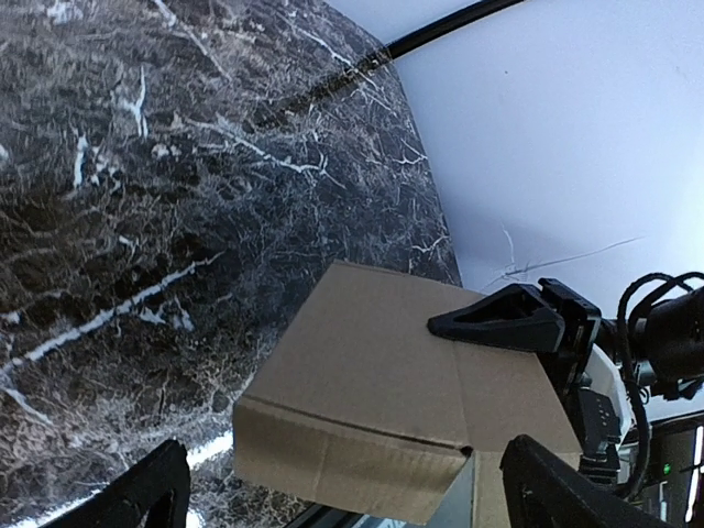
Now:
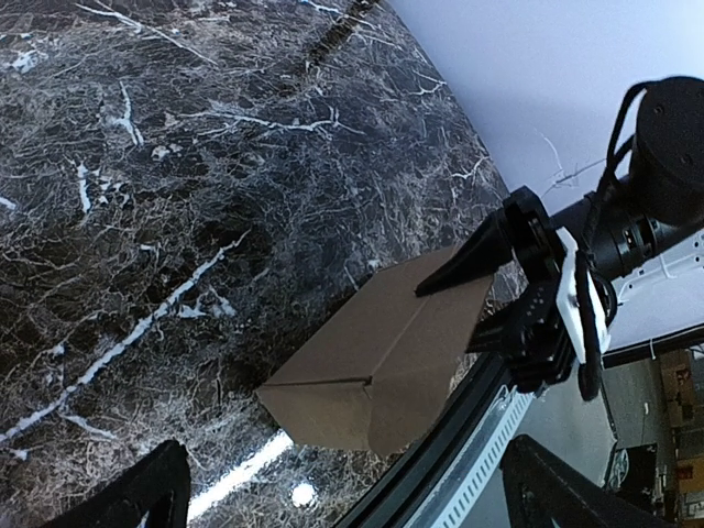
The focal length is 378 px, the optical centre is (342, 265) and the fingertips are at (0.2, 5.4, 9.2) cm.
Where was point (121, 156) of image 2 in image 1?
[123, 142]
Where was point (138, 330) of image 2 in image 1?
[97, 320]
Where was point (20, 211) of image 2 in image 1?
[11, 162]
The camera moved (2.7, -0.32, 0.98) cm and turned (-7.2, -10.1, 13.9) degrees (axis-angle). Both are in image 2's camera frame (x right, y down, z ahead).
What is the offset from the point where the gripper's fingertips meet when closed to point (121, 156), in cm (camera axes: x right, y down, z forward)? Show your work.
Match in image 1: (123, 142)
Lens distortion: large, but it has little effect on this depth
Corrected for the turn = (123, 142) rotated by (7.2, 10.1, -13.9) degrees = (171, 148)
Disparity in x = 171 - 121 = 50 px
Pixels from centre = 171 - 342 = -171 px
Depth = (focal length * move right - pixels from centre * move ahead) / disparity = (378 * 2.7 - (-171) * 0.98) / 50 = (1020.6 - (-167.58)) / 50 = 1188.18 / 50 = 23.8 cm
Right of the camera ~ -16.3 cm
Down from the camera ~ -8.0 cm
Offset = (right, down, depth) - fingertips = (-16.3, -8.0, 23.8) - (0.2, 5.4, 9.2) = (-16.5, -13.4, 14.6) cm
Is that point where the fingertips would close? no
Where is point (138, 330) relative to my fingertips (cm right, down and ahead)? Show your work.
Match in image 1: (97, 320)
Lens distortion: too large to triangulate
Depth by eye ~ 22.1 cm
Right of the camera ~ -13.4 cm
Down from the camera ~ 4.3 cm
Offset = (right, down, depth) - fingertips = (-13.4, 4.3, 22.1) - (0.2, 5.4, 9.2) = (-13.6, -1.1, 12.9) cm
Is that point where the fingertips would close? no
